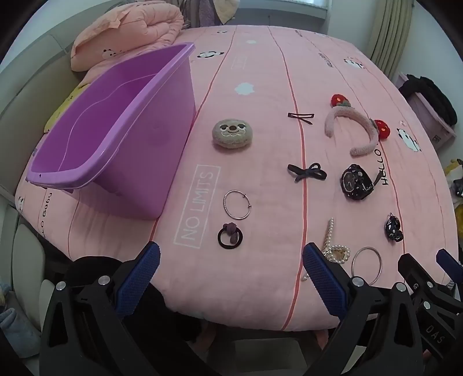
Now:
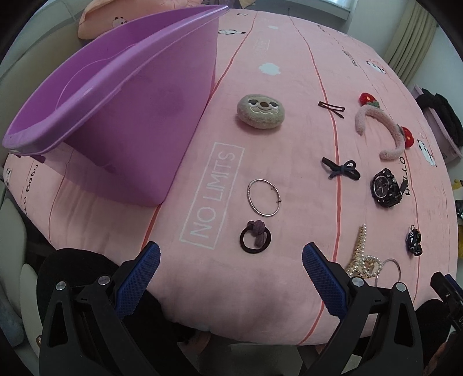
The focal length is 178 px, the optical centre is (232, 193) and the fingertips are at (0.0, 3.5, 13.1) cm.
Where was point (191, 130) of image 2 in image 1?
[178, 155]
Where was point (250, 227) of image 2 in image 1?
[225, 228]
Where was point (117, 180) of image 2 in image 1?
[124, 202]
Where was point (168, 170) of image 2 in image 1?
[162, 190]
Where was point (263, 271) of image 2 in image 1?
[239, 263]
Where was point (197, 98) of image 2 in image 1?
[181, 128]
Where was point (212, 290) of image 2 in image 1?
[200, 281]
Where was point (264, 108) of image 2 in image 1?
[233, 131]
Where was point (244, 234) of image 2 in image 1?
[221, 234]
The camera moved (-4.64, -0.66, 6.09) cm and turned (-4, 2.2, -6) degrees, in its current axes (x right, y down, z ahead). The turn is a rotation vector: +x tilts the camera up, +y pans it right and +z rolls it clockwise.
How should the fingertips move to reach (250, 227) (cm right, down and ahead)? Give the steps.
Match in image 1: (225, 228)
Lens distortion: small
Without the rotation = (225, 228) rotated by (4, -2.2, 6) degrees = (215, 214)
Shift in x = 215 − 250 = -35 px
Pixels from centre = 215 − 232 = -17 px
Depth = (focal length × move right − pixels from centre × move ahead) ÷ shift = (178 × (-4.64) − (-17) × 6.09) ÷ (-35) = (-825.92 − (-103.53)) ÷ (-35) = -722.39 ÷ (-35) = 20.6 cm
Right of the camera = (x − centre x) × depth ÷ focal length = (250 − 232) × 20.6 ÷ 178 = 2.1 cm
Down from the camera = (y − centre y) × depth ÷ focal length = (227 − 193) × 20.6 ÷ 178 = 3.9 cm
From the fingertips = (right, down, depth) − fingertips = (2.1, 3.9, 20.6) − (0.0, 3.5, 13.1) = (2.1, 0.4, 7.5) cm
Between the fingers? no
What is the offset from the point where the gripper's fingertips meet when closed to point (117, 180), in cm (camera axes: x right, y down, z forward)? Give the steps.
Match in image 1: (124, 202)
Lens distortion: too large to triangulate
Estimated depth ≈ 14.3 cm
Right of the camera ≈ -10.8 cm
Down from the camera ≈ -1.2 cm
From the fingertips = (right, down, depth) − fingertips = (-10.8, -1.2, 14.3) − (0.0, 3.5, 13.1) = (-10.8, -4.7, 1.2) cm
Between the fingers? no
